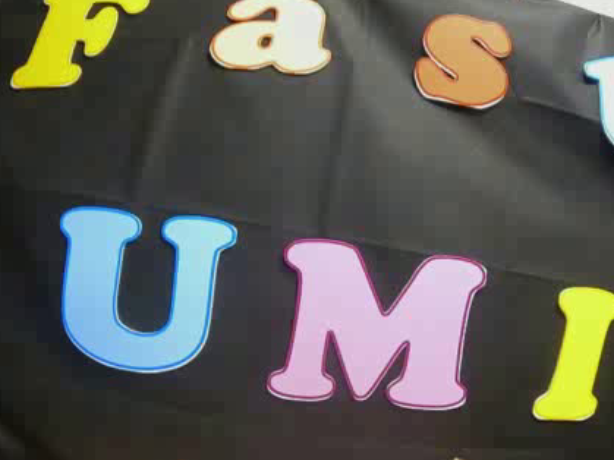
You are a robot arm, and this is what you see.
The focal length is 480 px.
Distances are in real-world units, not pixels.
The segment joining the spot at pixel (128, 106) and the spot at pixel (216, 56) has a length of 196 millimeters.
From the viewpoint of this photo, the spot at pixel (384, 157) is 820 millimeters away.
The distance of the spot at pixel (263, 280) from the spot at pixel (384, 157) is about 320 millimeters.
The distance separating the spot at pixel (468, 447) and the spot at pixel (49, 249) is roughly 878 millimeters.
